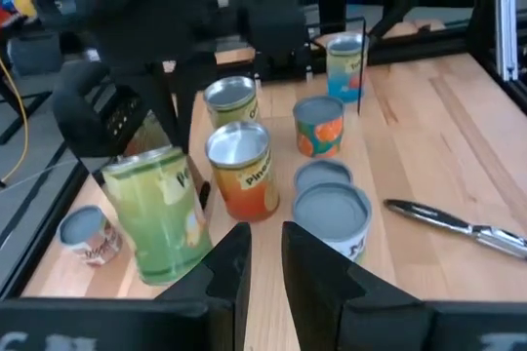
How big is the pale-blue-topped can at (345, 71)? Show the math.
Real span: about 11.7 cm
Edge pixels: (345, 32), (345, 102)
Span in the image = 102 - 32 = 70 px
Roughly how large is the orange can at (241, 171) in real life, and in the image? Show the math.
Real span: about 11.3 cm
Edge pixels: (233, 122), (250, 220)
Span in the image = sqrt((250 - 233)^2 + (220 - 122)^2) = 99 px
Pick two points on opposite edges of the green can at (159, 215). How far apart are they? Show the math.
Real span: about 6.2 cm
Edge pixels: (123, 227), (199, 204)
Span in the image = sqrt((199 - 123)^2 + (227 - 204)^2) = 79 px
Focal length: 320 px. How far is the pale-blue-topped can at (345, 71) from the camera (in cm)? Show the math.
Distance = focal length * real span / span in the image = 320 * 11.7 / 70 = 53.5 cm
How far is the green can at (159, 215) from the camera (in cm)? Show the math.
Distance = focal length * real span / span in the image = 320 * 6.2 / 79 = 25.1 cm
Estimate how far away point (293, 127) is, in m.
0.489
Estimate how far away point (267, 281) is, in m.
0.321
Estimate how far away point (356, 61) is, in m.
0.510
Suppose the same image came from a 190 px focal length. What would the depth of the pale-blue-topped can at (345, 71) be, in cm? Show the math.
Distance = focal length * real span / span in the image = 190 * 11.7 / 70 = 31.8 cm
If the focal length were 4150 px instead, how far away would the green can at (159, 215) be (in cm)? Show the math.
Distance = focal length * real span / span in the image = 4150 * 6.2 / 79 = 325.7 cm
